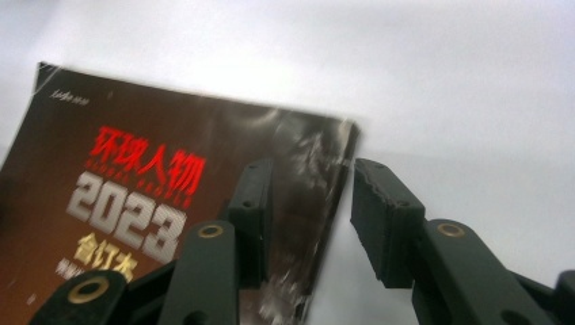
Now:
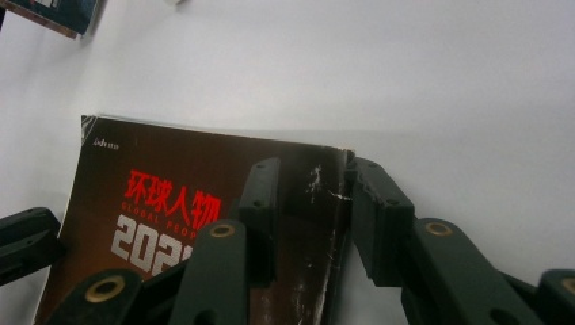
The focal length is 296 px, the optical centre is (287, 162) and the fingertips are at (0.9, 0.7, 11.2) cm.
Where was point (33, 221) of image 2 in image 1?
out of view
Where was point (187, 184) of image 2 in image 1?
[167, 143]
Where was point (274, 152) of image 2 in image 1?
[266, 121]
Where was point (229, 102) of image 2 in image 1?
[222, 69]
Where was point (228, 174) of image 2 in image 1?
[215, 138]
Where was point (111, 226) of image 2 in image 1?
[70, 186]
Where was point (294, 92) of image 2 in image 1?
[291, 68]
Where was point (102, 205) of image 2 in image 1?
[59, 162]
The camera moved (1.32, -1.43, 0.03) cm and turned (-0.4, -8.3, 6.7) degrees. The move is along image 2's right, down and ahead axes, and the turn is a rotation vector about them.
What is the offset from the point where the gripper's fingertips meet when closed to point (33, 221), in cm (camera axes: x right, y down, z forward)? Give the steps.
Match in image 1: out of view, so can't triangulate
Estimated depth ≈ 20.3 cm
Right of the camera ≈ -17.6 cm
Down from the camera ≈ 4.1 cm
From the fingertips = (right, down, depth) - fingertips = (-17.6, 4.1, 20.3) - (0.9, 0.7, 11.2) = (-18.5, 3.4, 9.1) cm
Would the fingertips close on that exact spot? no
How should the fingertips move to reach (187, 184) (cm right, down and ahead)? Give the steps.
Match in image 1: (167, 143)
Lens distortion: small
With the camera's turn undone = (167, 143) rotated by (0.4, 8.3, -6.7) degrees = (213, 153)
Disparity in y = 153 - 184 = -31 px
Pixels from centre = 153 - 162 = -9 px
Depth = (focal length * move down - pixels from centre * move ahead) / disparity = (296 * (-1.43) - (-9) * 0.03) / (-31) = (-423.28 - (-0.27)) / (-31) = -423.01 / (-31) = 13.6 cm
Right of the camera = (x - centre x) * depth / focal length = (187 - 287) * 13.6 / 296 = -4.6 cm
Down from the camera = (y - centre y) * depth / focal length = (184 - 162) * 13.6 / 296 = 1.0 cm
From the fingertips = (right, down, depth) - fingertips = (-4.6, 1.0, 13.6) - (0.9, 0.7, 11.2) = (-5.5, 0.3, 2.4) cm
Would the fingertips close on that exact spot? no
